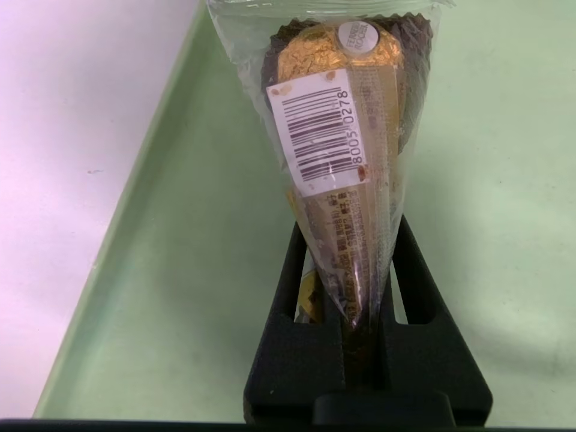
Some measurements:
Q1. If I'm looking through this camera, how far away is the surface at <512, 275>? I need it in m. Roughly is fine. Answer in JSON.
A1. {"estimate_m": 0.13}

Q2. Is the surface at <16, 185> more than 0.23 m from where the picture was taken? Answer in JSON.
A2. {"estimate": false}

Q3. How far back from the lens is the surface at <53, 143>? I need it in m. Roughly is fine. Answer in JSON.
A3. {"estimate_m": 0.15}

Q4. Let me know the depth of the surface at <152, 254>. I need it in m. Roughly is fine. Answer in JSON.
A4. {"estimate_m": 0.15}

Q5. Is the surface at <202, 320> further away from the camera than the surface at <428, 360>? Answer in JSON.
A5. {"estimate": true}

